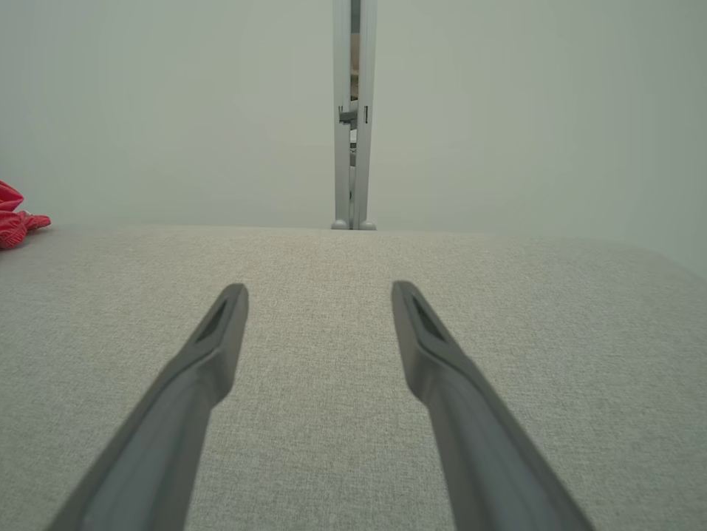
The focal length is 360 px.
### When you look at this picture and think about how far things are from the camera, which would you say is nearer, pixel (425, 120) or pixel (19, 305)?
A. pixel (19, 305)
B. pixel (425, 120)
A

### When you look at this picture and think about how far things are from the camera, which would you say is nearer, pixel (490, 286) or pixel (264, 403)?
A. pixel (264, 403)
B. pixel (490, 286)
A

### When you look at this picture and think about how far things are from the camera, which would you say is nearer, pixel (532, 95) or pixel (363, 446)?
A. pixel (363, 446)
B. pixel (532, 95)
A

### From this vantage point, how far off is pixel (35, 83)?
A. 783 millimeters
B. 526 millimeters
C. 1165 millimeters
A

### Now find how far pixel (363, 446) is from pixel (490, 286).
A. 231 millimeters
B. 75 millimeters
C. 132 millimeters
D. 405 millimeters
A

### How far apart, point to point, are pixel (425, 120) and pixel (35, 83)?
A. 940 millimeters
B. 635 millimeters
A

